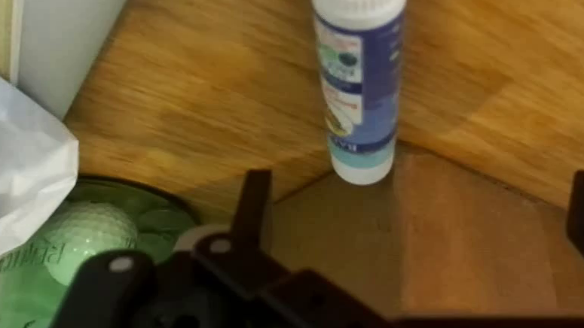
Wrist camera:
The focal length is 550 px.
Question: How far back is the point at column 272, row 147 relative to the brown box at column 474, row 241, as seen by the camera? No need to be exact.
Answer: Around 3 cm deeper.

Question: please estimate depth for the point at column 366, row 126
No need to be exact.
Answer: 15 cm or so.

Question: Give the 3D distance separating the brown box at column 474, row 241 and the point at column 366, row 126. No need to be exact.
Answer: Just about 7 cm.

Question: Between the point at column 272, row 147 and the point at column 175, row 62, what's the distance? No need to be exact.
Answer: It comes to 6 cm.

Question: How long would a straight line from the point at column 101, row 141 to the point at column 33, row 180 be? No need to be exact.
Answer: Estimated: 4 cm.

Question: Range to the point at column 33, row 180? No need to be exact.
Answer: Its depth is about 20 cm.

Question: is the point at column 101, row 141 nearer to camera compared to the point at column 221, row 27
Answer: no

